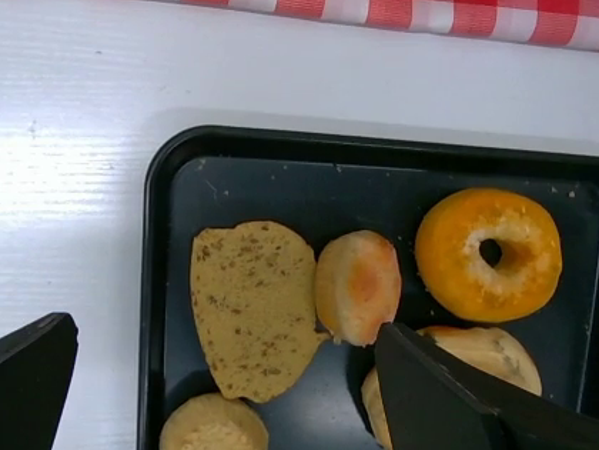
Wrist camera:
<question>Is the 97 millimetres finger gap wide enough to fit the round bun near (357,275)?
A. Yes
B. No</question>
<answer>A</answer>
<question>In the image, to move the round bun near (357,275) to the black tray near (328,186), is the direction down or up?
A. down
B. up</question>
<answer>B</answer>
